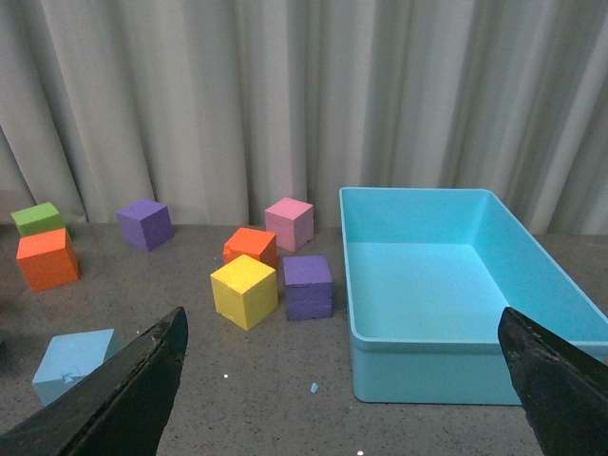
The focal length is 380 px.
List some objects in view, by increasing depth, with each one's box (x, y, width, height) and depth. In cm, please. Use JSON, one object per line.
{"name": "light blue cube", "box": [32, 329, 91, 77], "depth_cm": 36.1}
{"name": "yellow cube", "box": [211, 255, 67, 76], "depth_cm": 44.5}
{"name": "purple cube", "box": [283, 256, 49, 64], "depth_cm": 46.4}
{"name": "orange cube", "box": [16, 228, 63, 64], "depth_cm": 53.1}
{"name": "orange cube", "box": [223, 227, 55, 42], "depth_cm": 53.3}
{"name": "light blue plastic bin", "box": [340, 188, 268, 217], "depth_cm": 57.0}
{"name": "pink cube", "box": [265, 198, 49, 54], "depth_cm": 60.6}
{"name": "green cube", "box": [11, 202, 55, 35], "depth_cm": 61.1}
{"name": "purple cube", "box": [116, 200, 58, 52], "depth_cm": 61.4}

